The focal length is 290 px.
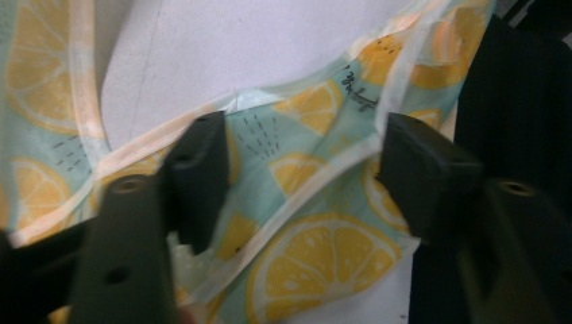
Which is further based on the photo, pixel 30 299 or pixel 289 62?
pixel 289 62

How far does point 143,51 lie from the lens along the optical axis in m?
0.12

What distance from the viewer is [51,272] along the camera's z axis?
0.07 metres

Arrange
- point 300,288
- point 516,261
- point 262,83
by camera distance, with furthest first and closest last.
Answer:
point 262,83, point 300,288, point 516,261

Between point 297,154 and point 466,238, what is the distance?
0.05 m

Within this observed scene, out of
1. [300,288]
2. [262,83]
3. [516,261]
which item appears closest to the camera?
[516,261]

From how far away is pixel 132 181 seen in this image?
7.5 cm

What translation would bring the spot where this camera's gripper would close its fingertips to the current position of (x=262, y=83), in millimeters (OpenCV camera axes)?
(-14, -26, 6)

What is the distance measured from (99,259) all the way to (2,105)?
0.09 m

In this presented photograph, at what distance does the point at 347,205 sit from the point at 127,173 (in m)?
0.07

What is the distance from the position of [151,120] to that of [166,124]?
1.0cm

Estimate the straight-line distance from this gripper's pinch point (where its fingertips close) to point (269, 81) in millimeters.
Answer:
29

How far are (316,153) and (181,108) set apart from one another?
5.6cm

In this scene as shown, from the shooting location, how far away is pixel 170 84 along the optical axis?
4.69 inches

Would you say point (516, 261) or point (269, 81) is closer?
point (516, 261)

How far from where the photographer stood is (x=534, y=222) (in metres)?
0.06

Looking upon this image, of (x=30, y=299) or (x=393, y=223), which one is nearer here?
(x=30, y=299)

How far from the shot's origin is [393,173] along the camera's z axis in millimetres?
93

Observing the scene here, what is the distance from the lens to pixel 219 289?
3.56 inches

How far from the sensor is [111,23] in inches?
4.61

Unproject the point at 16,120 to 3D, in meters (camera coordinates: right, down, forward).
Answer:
(-0.097, -0.015, 0.104)

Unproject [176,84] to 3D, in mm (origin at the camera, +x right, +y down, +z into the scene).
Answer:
(-45, -32, 119)

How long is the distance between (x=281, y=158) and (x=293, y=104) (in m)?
0.02

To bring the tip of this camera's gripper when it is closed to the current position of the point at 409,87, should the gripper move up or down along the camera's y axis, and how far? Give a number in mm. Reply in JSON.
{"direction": "up", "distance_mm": 23}

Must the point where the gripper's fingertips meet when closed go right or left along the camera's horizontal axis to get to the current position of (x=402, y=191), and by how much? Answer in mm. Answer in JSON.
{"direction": "right", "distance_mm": 31}

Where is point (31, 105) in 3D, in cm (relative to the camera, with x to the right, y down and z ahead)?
(-9.3, -2.1, 10.6)

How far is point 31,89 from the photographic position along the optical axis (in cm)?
10.6
